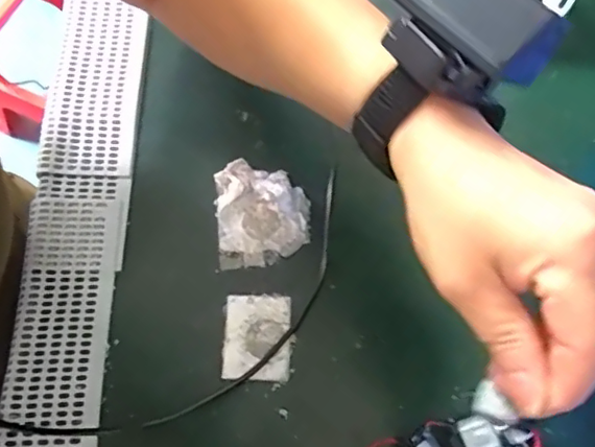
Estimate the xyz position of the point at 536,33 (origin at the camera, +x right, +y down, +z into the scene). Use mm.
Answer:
(80, -64, 203)

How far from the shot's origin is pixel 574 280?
0.633ft

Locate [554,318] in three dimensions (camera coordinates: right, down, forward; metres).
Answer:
(0.086, 0.032, 0.202)

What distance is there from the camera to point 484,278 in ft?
0.696

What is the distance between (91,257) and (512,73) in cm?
24.3

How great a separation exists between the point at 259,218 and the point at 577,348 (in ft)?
0.647

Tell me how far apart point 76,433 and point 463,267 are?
21.6 cm

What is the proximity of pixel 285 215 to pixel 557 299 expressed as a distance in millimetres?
185

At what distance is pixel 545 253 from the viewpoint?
0.195m

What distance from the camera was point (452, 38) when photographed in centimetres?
21.5

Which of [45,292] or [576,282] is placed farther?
[45,292]

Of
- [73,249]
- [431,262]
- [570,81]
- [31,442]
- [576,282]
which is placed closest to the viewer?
[576,282]

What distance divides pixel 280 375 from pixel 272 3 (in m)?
0.190

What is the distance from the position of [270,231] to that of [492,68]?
175 millimetres

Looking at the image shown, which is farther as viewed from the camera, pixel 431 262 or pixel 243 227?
pixel 243 227

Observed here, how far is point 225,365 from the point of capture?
32.5cm

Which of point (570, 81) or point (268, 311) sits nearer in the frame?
point (268, 311)

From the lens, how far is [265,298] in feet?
1.112

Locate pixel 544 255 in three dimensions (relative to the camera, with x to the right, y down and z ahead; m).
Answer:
(0.080, 0.010, 0.195)

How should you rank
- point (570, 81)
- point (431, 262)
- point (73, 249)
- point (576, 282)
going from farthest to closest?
point (570, 81) > point (73, 249) > point (431, 262) > point (576, 282)

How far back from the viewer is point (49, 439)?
30.6 cm

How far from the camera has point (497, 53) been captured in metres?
0.207

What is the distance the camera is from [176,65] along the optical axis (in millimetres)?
411
